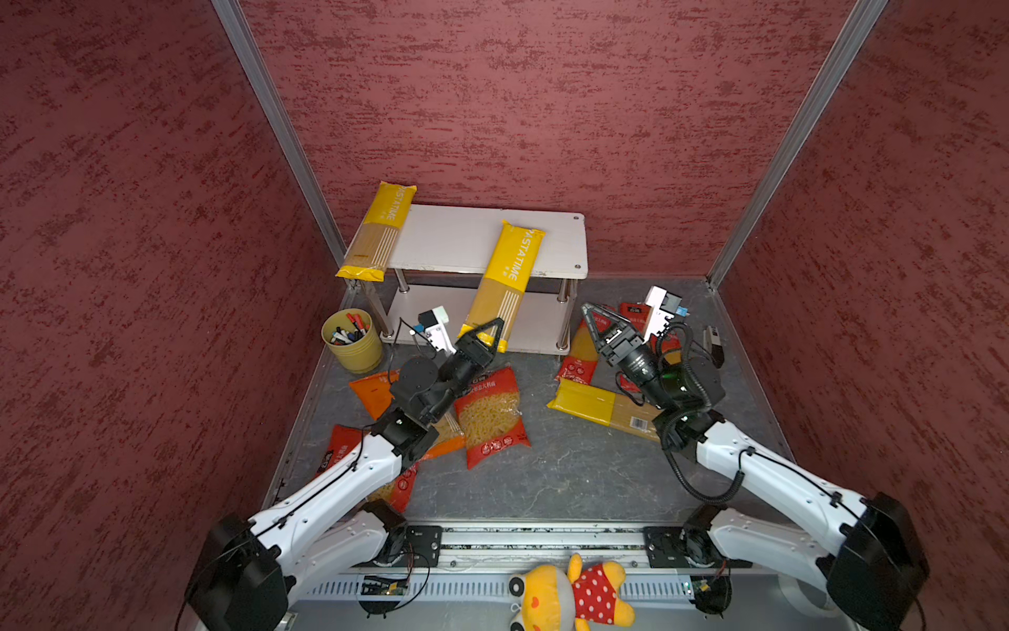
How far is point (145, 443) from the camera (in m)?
0.57
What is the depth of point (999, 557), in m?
0.53
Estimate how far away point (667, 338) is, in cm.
60.2
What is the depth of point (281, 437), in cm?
91.4
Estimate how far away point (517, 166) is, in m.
0.96
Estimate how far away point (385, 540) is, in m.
0.64
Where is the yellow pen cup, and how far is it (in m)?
(351, 334), 0.980 m
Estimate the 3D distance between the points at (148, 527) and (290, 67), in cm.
87.7
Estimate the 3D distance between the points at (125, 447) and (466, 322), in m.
0.52
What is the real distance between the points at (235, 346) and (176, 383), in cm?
14.0
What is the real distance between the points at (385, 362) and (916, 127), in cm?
118.2
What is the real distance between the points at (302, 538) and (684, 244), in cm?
115.1
